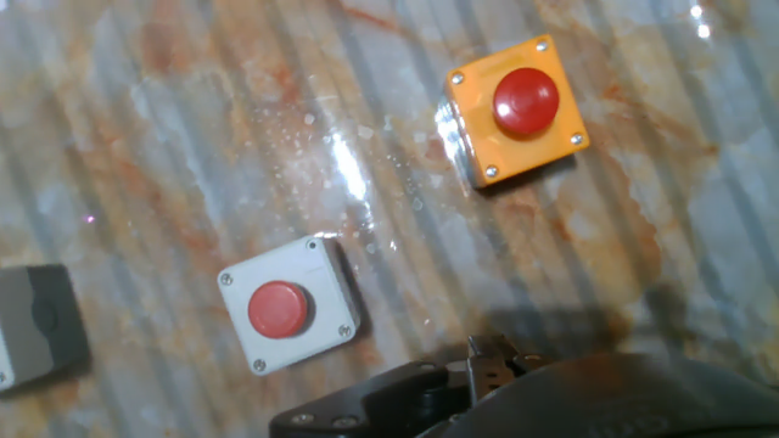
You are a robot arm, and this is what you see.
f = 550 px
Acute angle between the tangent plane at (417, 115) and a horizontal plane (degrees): 0
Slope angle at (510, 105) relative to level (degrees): 5
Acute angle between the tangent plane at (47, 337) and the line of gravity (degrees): 0
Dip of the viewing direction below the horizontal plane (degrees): 88
